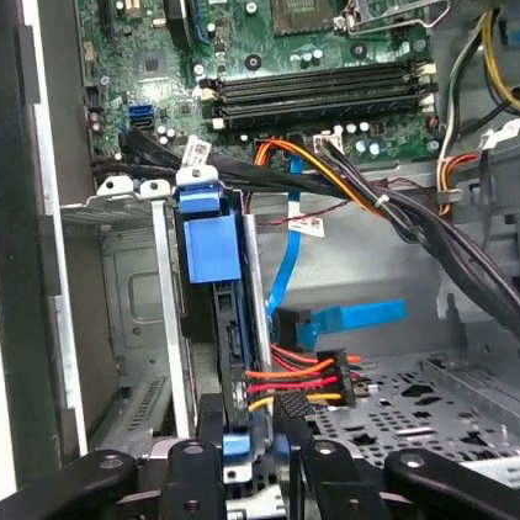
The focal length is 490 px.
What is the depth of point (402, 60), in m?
0.341
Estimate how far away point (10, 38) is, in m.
0.187
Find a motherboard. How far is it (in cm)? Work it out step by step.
Position in the image: (234, 38)
Opposite edges: (83, 46), (429, 46)
Size in the image = 429 - 83 = 346 px
Physical size ≈ 24.3 cm
Depth = focal length × physical size / size in the image = 490 × 24.3 / 346 = 34.4 cm
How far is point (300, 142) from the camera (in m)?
0.301
